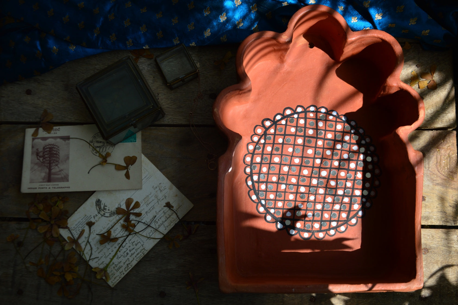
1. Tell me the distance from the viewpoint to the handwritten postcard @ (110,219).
Approx. 0.457 metres.
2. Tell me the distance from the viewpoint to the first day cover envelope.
Approx. 0.465 metres.
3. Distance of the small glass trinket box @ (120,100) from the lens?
Approx. 0.434 metres.
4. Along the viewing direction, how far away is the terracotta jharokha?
Approx. 0.445 metres.
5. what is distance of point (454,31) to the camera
Approx. 0.464 metres.
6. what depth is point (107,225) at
Approx. 0.456 metres.
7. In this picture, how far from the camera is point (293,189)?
Approx. 0.440 metres.
